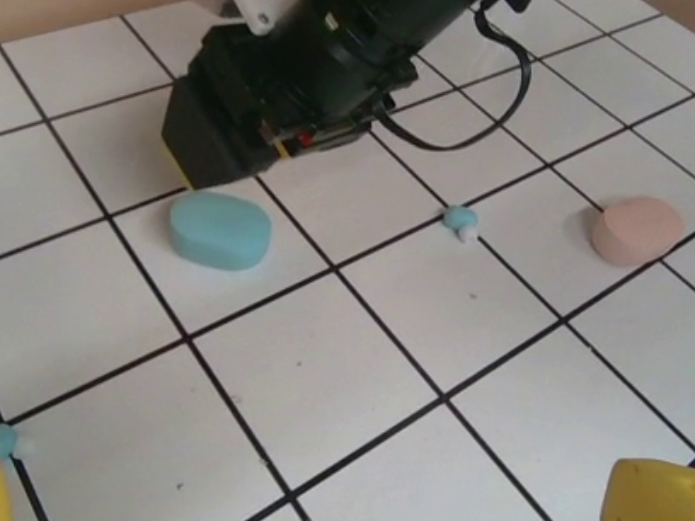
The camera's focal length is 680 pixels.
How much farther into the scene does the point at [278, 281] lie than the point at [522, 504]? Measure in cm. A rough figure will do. About 6 cm.
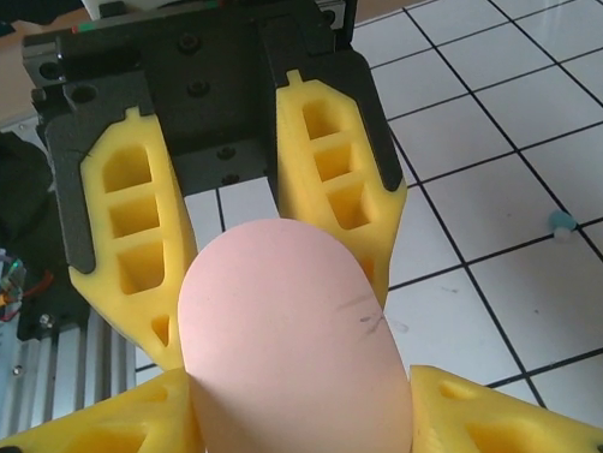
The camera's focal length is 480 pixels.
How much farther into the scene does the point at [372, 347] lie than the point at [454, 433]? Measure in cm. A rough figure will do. About 2 cm.
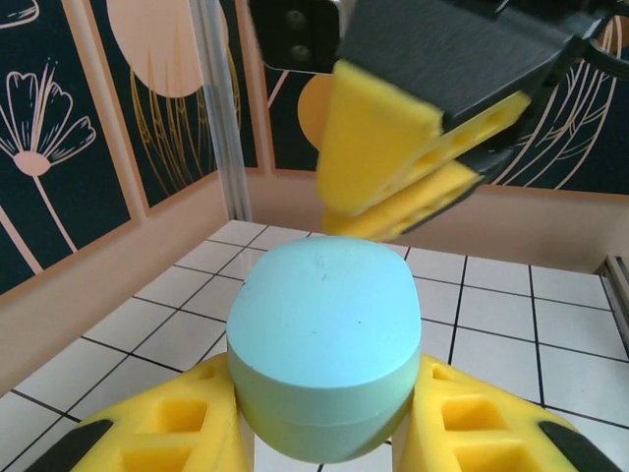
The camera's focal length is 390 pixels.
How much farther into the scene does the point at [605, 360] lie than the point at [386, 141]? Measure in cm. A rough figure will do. About 36 cm.
